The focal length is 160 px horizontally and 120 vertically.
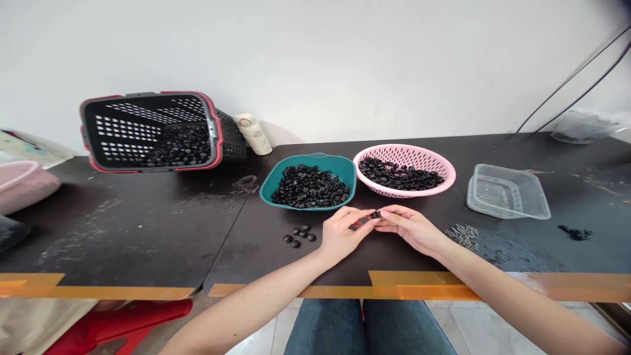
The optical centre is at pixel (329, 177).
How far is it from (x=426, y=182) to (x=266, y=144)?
0.53 m

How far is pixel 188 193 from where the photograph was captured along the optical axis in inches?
18.81

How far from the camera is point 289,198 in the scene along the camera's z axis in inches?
15.01

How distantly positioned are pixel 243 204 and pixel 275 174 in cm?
14.6

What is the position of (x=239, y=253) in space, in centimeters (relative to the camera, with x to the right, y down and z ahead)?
(-18.7, 21.0, 32.5)

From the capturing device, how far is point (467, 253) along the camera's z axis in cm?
23.5

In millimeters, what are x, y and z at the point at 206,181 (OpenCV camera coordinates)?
(-404, 15, 516)

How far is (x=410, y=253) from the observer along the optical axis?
1.035 feet

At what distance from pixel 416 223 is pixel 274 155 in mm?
547

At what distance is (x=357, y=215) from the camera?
27.2cm

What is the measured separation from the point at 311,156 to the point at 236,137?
0.906ft

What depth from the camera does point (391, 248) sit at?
1.068 ft

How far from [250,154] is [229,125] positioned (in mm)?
151

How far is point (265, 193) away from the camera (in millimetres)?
351

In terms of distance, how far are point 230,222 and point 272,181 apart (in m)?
0.17

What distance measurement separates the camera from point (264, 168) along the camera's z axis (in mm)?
543

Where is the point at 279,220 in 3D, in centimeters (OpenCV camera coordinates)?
(-12.0, 13.7, 37.9)

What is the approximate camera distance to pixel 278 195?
377 millimetres
